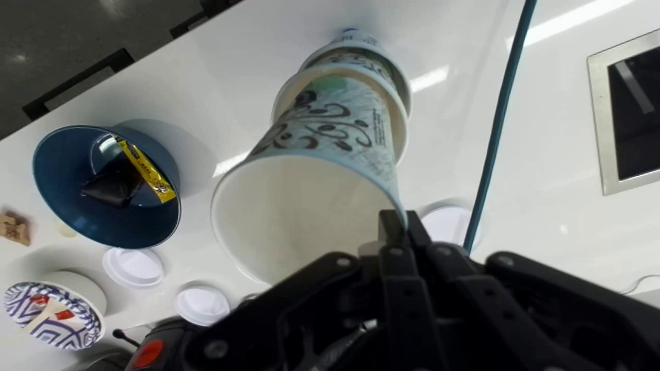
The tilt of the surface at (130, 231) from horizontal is 70°.
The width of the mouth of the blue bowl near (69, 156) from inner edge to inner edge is 16.0cm.
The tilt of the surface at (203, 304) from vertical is 87°.
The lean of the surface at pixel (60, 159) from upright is 22°.
